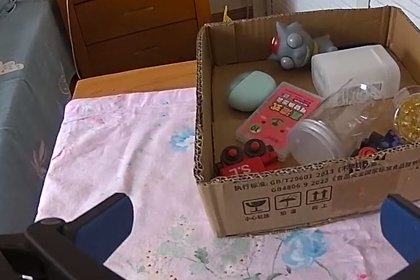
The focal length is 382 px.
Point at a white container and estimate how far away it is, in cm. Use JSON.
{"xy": [355, 71], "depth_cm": 38.0}
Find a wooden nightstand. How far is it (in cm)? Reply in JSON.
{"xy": [133, 3], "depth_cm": 110.3}
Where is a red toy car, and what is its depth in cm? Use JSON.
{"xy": [245, 160], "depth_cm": 31.7}
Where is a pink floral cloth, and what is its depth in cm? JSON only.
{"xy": [138, 142], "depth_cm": 40.3}
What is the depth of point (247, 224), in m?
0.30
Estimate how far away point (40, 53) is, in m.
0.84
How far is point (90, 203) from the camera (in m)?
0.34
